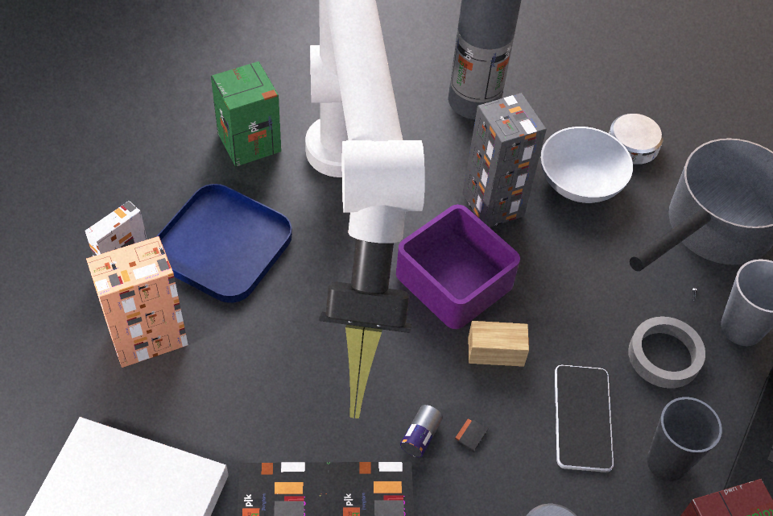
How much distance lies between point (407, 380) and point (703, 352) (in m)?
0.412

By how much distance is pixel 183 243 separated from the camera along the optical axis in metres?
1.548

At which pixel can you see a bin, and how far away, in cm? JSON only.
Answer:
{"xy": [456, 266], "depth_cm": 154.9}

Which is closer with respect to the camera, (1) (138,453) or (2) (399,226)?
(2) (399,226)

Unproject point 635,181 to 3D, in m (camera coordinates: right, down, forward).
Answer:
(0.394, -0.122, 1.665)

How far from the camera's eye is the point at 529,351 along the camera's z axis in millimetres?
1476

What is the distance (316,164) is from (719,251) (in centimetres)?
61.9

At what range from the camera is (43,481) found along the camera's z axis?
4.363 feet

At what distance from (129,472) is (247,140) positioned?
1.790 feet

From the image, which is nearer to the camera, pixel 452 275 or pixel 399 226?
pixel 399 226

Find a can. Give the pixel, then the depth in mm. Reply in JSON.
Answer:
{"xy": [638, 136], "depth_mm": 1672}

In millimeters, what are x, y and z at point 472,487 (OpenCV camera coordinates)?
(110, 294, 1354)

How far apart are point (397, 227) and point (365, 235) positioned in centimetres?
3.7

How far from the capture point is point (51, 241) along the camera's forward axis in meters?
1.543

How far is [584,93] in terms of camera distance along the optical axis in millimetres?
1770

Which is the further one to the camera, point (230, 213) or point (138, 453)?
point (230, 213)

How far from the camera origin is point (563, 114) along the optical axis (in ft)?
5.708

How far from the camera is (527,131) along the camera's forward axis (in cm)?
144.6

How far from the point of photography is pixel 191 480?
1.305 metres
